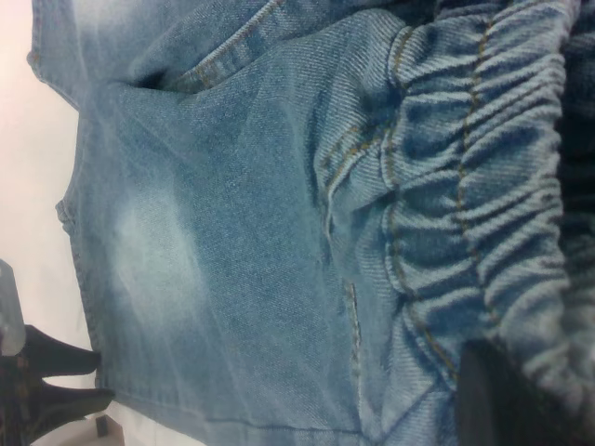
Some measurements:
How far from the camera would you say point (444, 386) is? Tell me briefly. Point (444, 386) is at a depth of 128 mm.
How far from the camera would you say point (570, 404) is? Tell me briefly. Point (570, 404) is at a depth of 101 mm.
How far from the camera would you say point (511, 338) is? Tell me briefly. Point (511, 338) is at a depth of 111 mm.
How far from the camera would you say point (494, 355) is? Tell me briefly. Point (494, 355) is at a depth of 113 mm.
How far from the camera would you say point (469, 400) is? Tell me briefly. Point (469, 400) is at a depth of 107 mm.
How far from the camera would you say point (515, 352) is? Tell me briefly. Point (515, 352) is at a depth of 110 mm.
